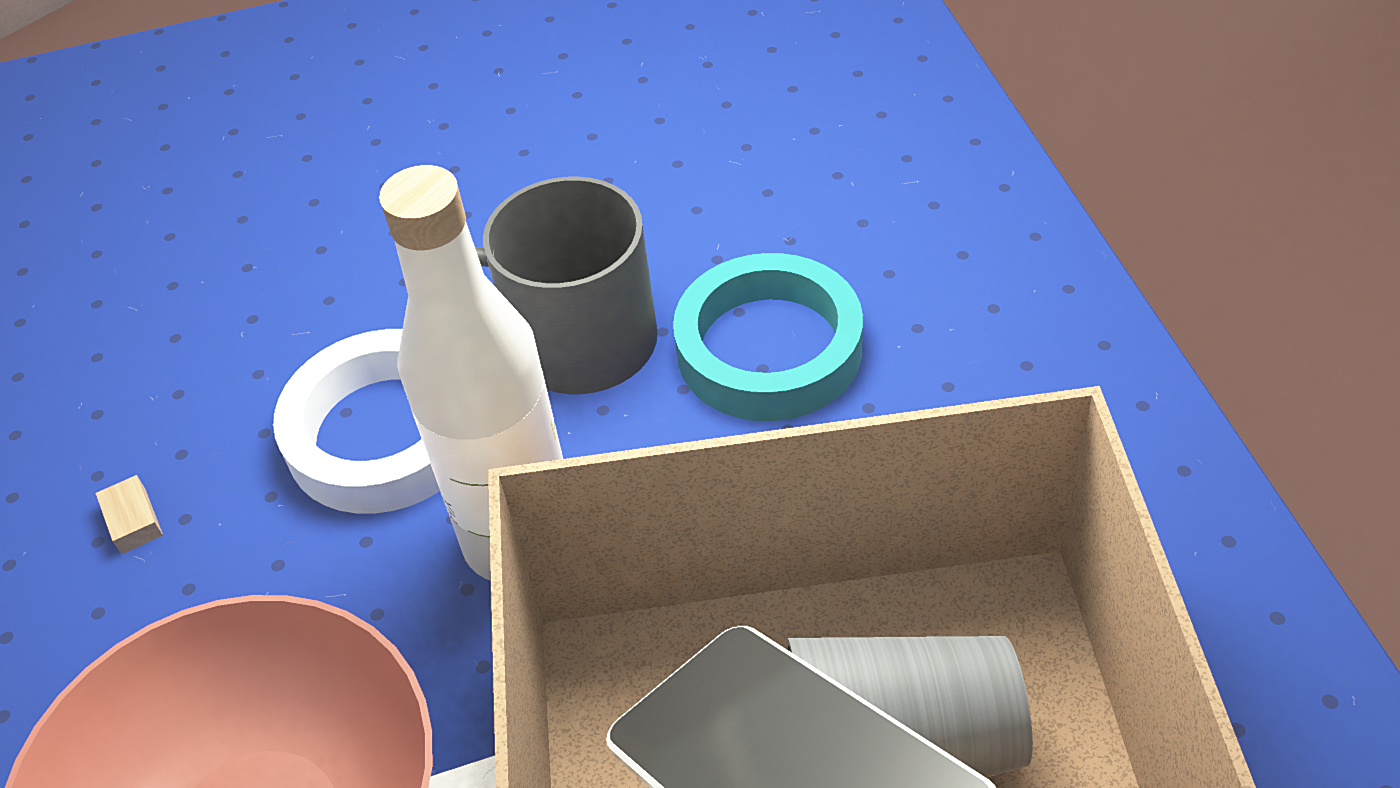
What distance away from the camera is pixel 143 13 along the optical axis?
270.3 centimetres

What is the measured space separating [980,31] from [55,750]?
2148 mm

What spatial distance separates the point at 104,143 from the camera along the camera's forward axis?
0.963m

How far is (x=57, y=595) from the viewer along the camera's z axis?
730 millimetres

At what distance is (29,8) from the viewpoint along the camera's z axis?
2.693 meters

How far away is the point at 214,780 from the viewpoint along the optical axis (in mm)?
653

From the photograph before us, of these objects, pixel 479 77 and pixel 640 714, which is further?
pixel 479 77

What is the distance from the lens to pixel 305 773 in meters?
0.652

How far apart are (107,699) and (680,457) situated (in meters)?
0.279

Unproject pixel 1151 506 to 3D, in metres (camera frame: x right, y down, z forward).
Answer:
(0.223, 0.055, 0.716)

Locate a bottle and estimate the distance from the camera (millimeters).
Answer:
(463, 357), 598 millimeters

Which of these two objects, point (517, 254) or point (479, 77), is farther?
point (479, 77)

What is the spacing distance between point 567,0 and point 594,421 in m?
0.389

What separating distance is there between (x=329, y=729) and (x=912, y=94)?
21.11 inches

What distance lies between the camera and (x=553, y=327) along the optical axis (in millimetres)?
750

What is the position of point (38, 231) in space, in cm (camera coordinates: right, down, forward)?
(-41.5, -10.2, 91.1)

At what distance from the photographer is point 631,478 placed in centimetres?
61.7

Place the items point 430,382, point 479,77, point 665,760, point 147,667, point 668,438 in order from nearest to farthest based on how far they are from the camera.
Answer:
point 665,760
point 430,382
point 147,667
point 668,438
point 479,77
